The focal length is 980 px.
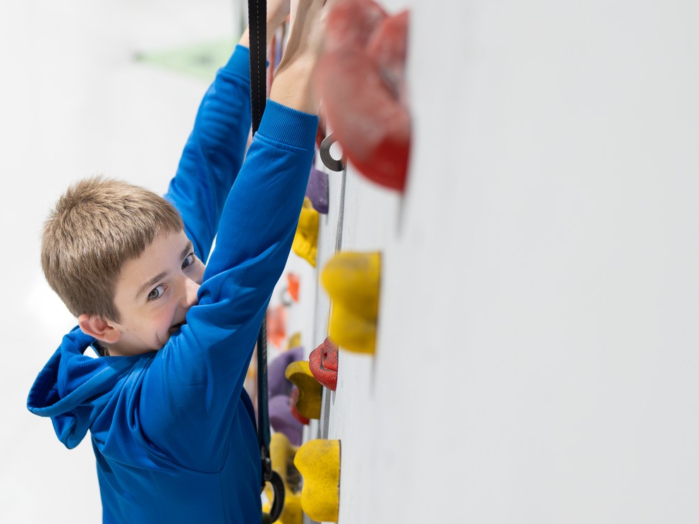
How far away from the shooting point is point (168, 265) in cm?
93

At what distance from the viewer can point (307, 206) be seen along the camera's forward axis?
127 centimetres

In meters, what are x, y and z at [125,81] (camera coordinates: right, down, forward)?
(-0.75, -0.61, 3.40)

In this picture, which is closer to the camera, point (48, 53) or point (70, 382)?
point (70, 382)

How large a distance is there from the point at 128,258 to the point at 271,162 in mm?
197

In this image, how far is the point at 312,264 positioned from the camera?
1268mm

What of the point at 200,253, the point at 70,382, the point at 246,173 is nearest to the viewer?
the point at 246,173

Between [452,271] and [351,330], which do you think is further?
[351,330]

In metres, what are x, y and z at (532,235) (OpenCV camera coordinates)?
(0.06, -0.01, 0.33)

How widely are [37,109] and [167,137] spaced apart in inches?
18.6

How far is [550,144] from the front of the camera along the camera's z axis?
12.5 inches

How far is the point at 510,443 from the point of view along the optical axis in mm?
351

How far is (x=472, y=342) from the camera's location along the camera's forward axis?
0.38m

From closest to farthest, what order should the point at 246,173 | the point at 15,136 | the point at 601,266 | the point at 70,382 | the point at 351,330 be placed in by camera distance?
the point at 601,266, the point at 351,330, the point at 246,173, the point at 70,382, the point at 15,136

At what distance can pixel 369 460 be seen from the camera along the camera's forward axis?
619 millimetres

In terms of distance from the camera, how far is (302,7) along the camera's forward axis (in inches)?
31.2

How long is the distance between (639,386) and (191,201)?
0.94 m

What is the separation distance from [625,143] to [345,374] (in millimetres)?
553

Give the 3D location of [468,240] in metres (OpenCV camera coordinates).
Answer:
(0.05, -0.01, 0.38)

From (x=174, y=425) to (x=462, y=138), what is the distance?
22.5 inches

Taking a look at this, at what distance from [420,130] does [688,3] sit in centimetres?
19

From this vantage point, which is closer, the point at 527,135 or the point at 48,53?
the point at 527,135

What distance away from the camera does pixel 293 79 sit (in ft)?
2.55
